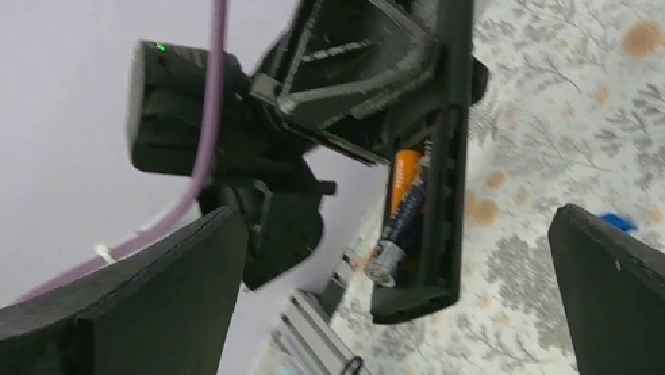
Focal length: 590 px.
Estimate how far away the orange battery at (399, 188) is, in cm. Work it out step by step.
Real span ≈ 2.3 cm
Edge pixels: (393, 214), (410, 148)
Span in the image = sqrt((410 - 393)^2 + (214 - 148)^2) = 68 px
Depth = focal length * real span / span in the image = 590 * 2.3 / 68 = 20.0 cm
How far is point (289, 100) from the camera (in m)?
0.24
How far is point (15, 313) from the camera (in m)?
0.08
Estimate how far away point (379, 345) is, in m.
0.70
